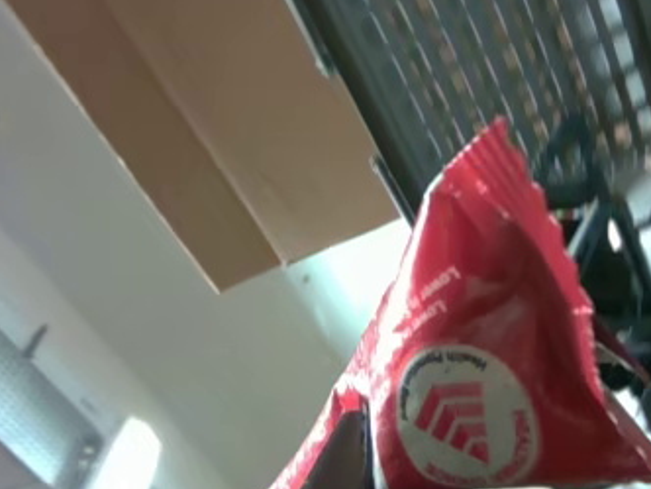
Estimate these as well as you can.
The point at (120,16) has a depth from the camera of 90.0 centimeters.
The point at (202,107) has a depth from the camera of 97.8 centimeters.
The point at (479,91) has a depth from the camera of 50.8 centimeters.
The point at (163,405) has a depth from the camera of 287.6 centimeters.
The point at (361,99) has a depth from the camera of 50.5 centimeters.
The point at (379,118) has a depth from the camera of 51.2 centimeters.
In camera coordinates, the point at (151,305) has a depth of 268.1 centimeters.
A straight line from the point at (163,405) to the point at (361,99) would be 260.6 centimeters long.
